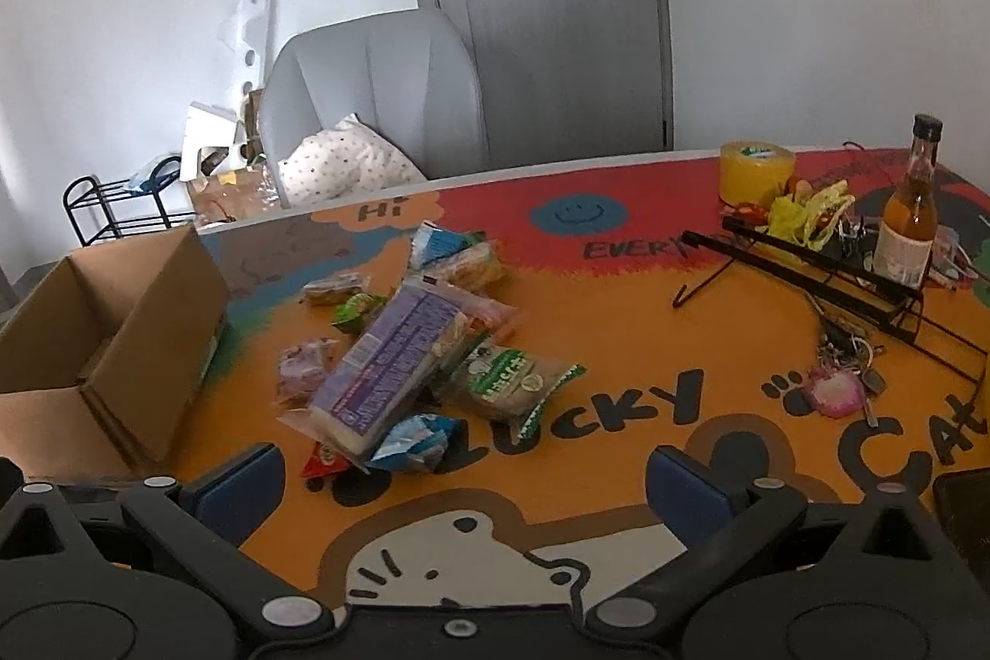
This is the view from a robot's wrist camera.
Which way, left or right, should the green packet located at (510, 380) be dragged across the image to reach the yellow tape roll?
right

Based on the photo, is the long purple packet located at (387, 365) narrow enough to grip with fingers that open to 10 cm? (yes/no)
yes

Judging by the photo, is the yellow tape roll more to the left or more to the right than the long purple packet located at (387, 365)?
right

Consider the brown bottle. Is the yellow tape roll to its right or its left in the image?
left

